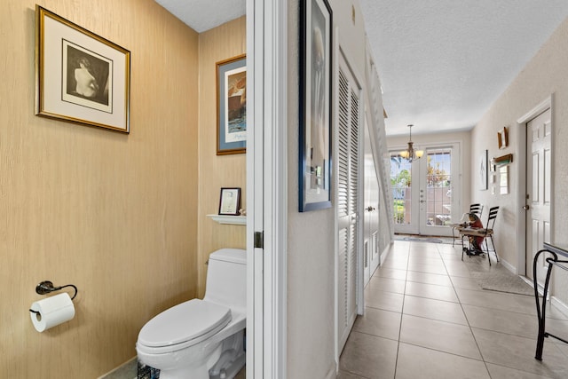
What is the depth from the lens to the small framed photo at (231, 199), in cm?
216.0
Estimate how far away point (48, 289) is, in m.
1.426
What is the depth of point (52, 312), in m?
1.347
